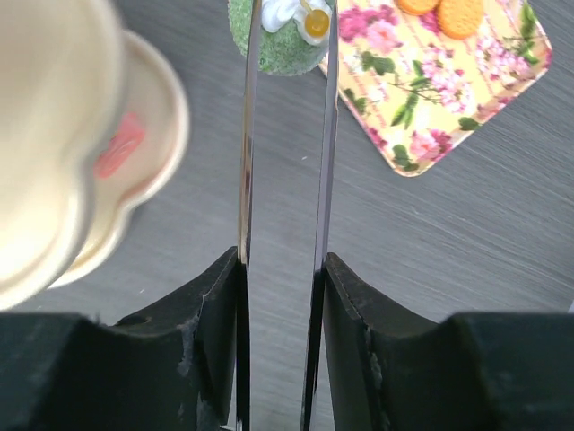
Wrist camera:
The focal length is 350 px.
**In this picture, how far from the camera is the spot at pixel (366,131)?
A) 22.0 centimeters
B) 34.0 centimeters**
B

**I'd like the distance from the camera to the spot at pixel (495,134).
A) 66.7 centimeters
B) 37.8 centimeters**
B

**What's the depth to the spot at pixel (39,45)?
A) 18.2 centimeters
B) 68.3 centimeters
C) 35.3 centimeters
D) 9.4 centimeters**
A

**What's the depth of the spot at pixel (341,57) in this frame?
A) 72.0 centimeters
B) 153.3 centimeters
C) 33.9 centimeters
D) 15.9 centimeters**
C

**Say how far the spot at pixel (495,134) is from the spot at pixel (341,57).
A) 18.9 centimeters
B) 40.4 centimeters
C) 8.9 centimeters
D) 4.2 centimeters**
A

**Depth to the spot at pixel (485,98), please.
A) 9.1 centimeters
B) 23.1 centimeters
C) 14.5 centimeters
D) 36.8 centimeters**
D

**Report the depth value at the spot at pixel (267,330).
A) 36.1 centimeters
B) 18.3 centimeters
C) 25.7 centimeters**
A

